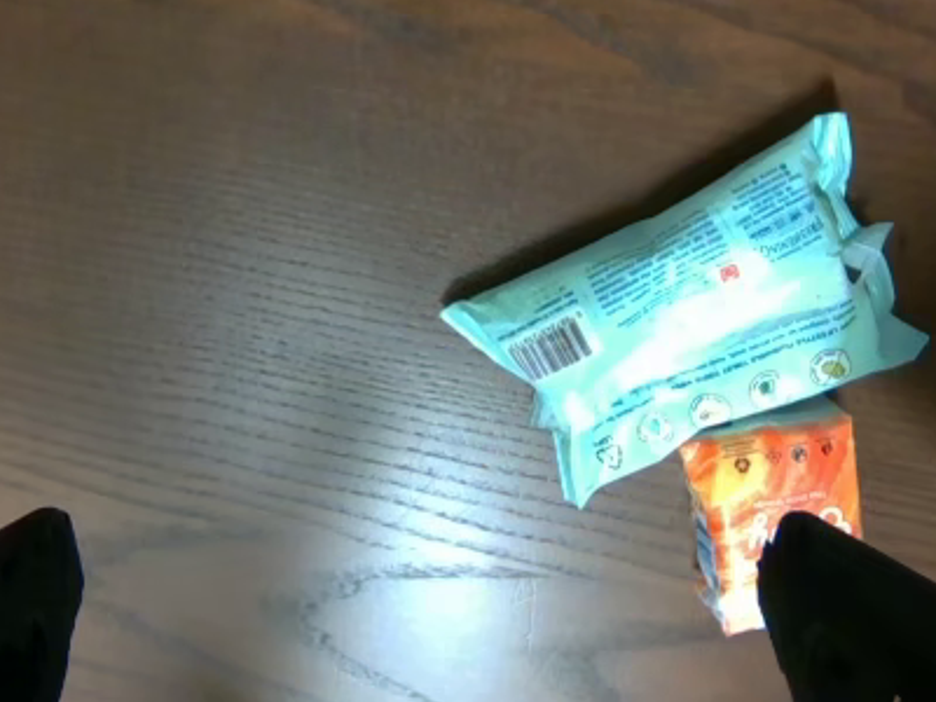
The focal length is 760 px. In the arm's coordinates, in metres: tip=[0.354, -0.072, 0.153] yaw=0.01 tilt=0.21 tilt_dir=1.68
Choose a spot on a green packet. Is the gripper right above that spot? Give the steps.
Green packet: pixel (712, 317)
Where the gripper would land: (419, 264)
Offset right in the picture ≈ 0.089 m
Offset up in the picture ≈ -0.009 m
Picture right, in the arm's axes = (cos(yaw), sin(yaw)) = (cos(0.01), sin(0.01)) = (1.000, 0.010)
Picture up, in the arm's axes = (-sin(yaw), cos(yaw)) = (-0.010, 1.000)
Move = offset right * picture right + offset up * picture up = 0.089 * (1.000, 0.010) + (-0.009) * (-0.010, 1.000) = (0.089, -0.008) m
New position = tip + move = (0.354, -0.072) + (0.089, -0.008) = (0.443, -0.080) m
Distance to move = sqrt(0.089^2 + (-0.008)^2) = 0.089 m
Lined up (within 0.02 m)? 0.089 >= 0.02, so no
